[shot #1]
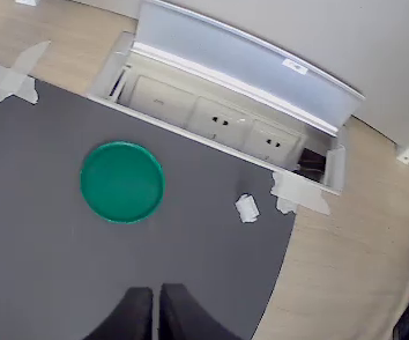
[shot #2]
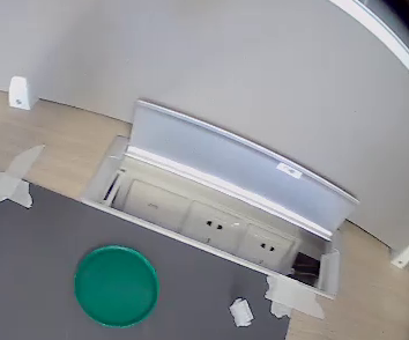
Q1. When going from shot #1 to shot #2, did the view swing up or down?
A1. up

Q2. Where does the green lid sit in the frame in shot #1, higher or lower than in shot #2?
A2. higher

